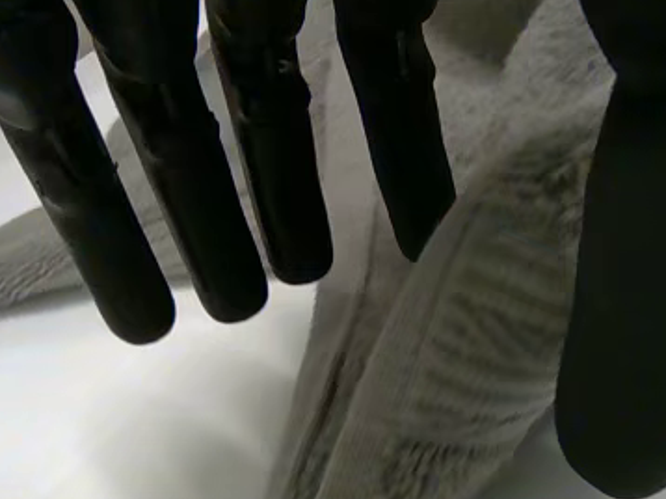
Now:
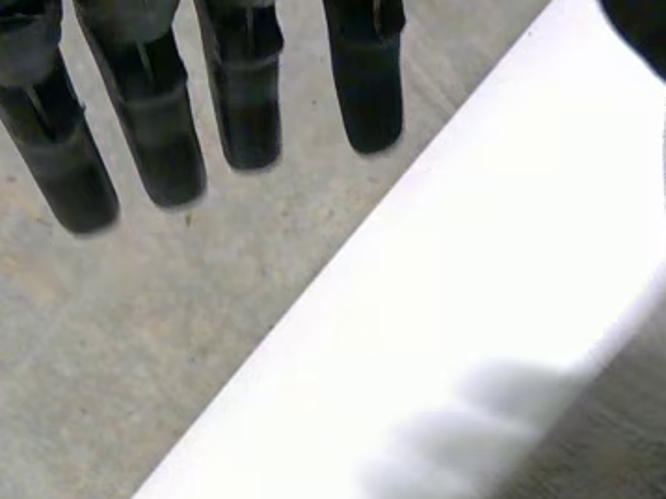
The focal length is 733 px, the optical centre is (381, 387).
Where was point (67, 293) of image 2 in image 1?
out of view
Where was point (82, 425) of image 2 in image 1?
out of view
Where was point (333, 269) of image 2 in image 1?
out of view
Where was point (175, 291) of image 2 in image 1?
out of view
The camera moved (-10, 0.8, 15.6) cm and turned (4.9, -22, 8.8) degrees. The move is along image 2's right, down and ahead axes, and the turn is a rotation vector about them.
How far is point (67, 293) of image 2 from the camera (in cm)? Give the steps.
Match in image 1: out of view, so can't triangulate
Depth by eye ≈ 50.9 cm
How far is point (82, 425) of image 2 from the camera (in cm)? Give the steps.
Match in image 1: out of view, so can't triangulate
Depth by eye ≈ 52.8 cm
